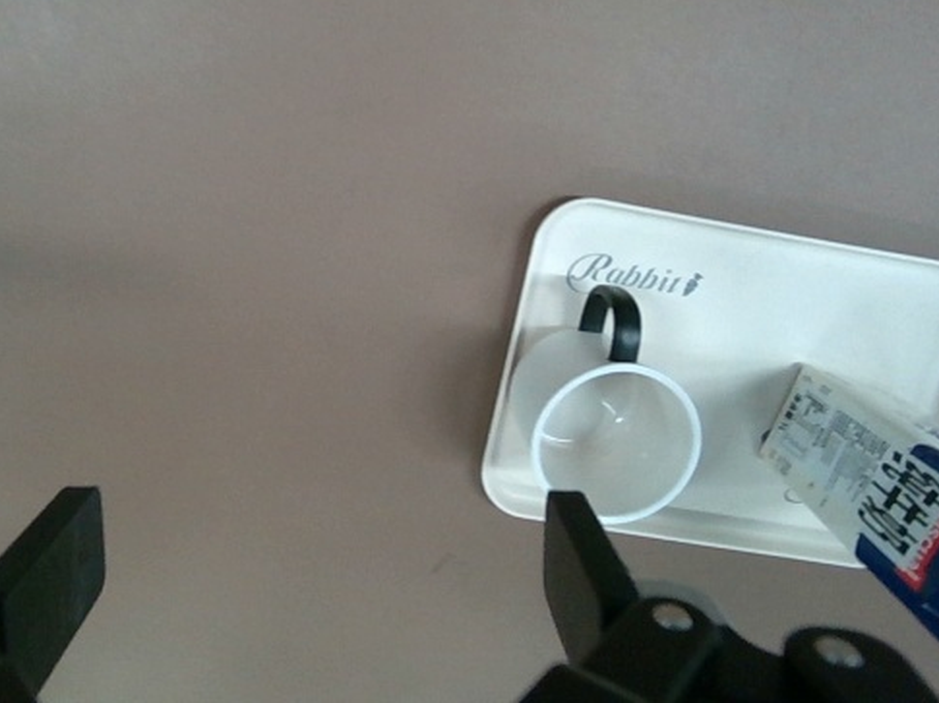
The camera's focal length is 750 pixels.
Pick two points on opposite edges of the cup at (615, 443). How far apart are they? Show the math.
True size ≈ 11.7 cm
Opposite edges: (553, 334), (654, 512)
Size in the image = √((654 - 553)² + (512 - 334)²) = 205 px
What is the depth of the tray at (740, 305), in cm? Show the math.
True size ≈ 22.1 cm
Opposite edges: (706, 545), (764, 231)
Size in the image = √((764 - 706)² + (545 - 231)²) = 319 px
Depth = focal length · true size / size in the image = 750 · 22.1 / 319 = 52.0 cm
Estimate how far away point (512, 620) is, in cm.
53.6
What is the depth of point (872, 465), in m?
0.413
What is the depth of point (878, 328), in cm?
49.5
